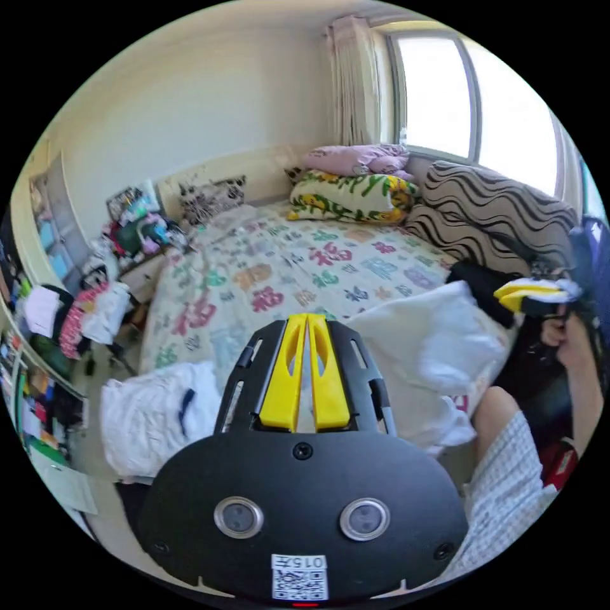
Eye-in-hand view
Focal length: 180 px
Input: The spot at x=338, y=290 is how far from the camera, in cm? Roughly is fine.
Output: roughly 66 cm
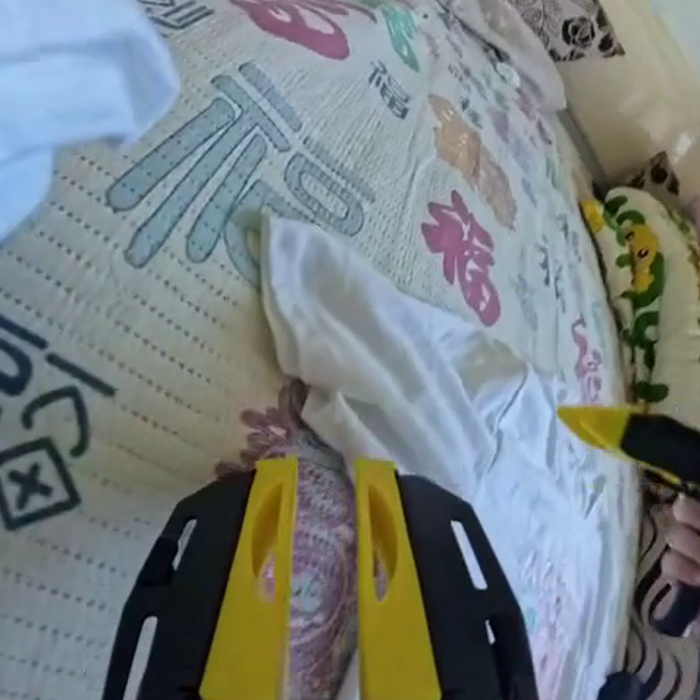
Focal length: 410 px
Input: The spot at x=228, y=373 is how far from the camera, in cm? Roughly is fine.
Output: roughly 18 cm
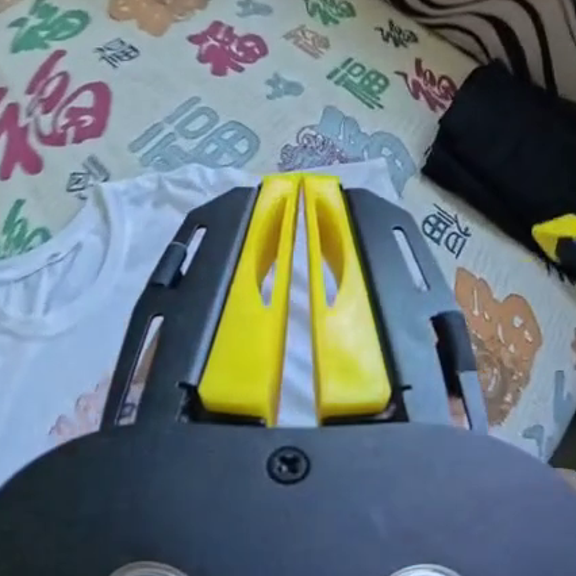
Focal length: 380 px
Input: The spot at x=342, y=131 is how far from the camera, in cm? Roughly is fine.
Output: roughly 52 cm
